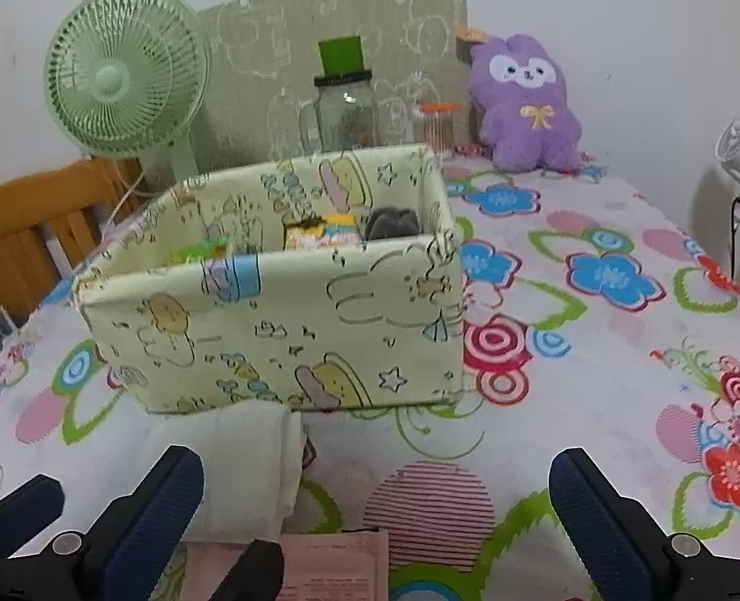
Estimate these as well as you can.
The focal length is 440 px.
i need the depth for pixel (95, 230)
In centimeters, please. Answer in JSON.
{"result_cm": 70}

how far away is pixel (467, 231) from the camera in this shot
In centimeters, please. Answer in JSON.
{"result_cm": 38}

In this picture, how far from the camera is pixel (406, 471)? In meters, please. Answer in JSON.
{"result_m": 0.19}

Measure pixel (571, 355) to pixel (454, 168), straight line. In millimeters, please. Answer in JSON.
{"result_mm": 363}

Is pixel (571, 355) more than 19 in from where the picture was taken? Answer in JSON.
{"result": false}

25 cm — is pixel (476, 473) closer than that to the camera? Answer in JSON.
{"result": true}

